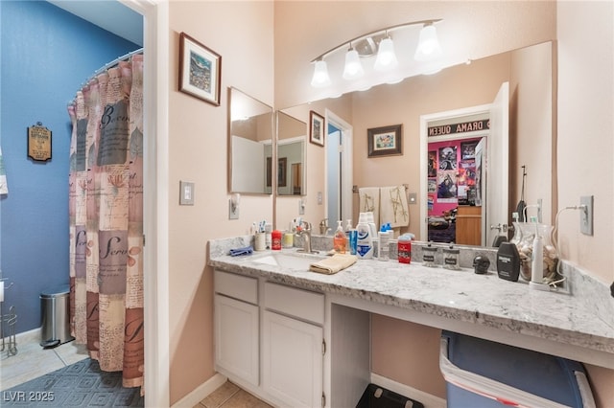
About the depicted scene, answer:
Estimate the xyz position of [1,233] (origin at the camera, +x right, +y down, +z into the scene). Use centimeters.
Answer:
(-238, 23, 193)

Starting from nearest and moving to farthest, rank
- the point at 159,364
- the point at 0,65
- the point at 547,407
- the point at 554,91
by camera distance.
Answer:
1. the point at 547,407
2. the point at 554,91
3. the point at 159,364
4. the point at 0,65

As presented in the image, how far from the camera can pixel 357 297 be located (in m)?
0.99

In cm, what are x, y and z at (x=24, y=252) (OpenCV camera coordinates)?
(-231, 40, 202)

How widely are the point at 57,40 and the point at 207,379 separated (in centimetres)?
301

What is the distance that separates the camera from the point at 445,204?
4.44 feet

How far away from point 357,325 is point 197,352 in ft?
3.13

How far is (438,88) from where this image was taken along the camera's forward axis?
1.36 metres

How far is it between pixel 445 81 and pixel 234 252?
61.5 inches

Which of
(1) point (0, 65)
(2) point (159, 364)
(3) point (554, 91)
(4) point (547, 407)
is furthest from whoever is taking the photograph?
(1) point (0, 65)

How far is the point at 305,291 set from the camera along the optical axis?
115 cm

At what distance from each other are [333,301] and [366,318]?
484 millimetres

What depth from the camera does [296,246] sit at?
6.07 feet

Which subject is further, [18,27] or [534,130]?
[18,27]

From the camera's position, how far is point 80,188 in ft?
6.29

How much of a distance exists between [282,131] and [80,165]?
1617mm

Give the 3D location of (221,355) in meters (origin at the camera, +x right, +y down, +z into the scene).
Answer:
(-0.52, 0.92, 1.49)

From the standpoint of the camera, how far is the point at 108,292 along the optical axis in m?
1.57

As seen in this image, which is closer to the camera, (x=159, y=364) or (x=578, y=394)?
(x=578, y=394)

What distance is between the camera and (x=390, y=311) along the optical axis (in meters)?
0.96

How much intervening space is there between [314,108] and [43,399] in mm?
2435

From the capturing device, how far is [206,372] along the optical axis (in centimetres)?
150
